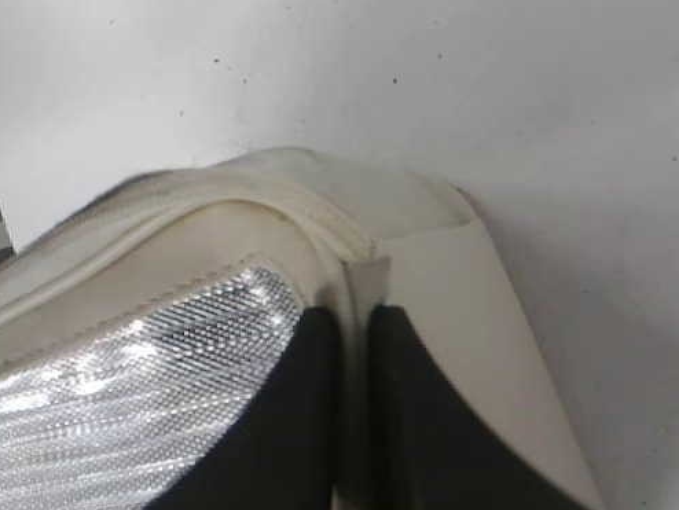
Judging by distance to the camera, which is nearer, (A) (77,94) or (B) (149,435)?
(B) (149,435)

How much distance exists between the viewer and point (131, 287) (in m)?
0.133

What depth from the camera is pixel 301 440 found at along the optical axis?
0.262 feet

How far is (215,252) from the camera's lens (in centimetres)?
12.6

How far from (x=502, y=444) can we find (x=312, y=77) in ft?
0.659

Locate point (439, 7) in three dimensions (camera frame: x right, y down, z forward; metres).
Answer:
(0.035, -0.087, 0.234)

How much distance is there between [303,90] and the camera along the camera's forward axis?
25.8 centimetres

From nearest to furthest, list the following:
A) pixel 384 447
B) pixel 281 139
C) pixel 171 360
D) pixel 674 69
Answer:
pixel 384 447 < pixel 171 360 < pixel 674 69 < pixel 281 139

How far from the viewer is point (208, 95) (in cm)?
27.6

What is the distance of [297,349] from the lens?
10.2 centimetres

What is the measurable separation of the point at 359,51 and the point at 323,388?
0.595 ft

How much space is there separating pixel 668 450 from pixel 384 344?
6.20 inches

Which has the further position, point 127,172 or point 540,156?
point 127,172

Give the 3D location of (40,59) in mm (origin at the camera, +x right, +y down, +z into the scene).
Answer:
(-136, -89, 311)

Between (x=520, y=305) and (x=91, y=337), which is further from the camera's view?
(x=520, y=305)

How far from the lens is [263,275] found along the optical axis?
0.123 m

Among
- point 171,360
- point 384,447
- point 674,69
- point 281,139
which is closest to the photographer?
point 384,447

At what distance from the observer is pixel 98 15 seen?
0.967ft

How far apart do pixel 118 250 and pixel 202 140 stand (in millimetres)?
153

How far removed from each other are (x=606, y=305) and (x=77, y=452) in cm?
16.2

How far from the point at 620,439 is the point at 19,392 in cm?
17.8

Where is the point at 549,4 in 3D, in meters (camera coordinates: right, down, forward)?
(0.069, -0.083, 0.219)

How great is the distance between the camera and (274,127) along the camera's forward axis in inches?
10.41
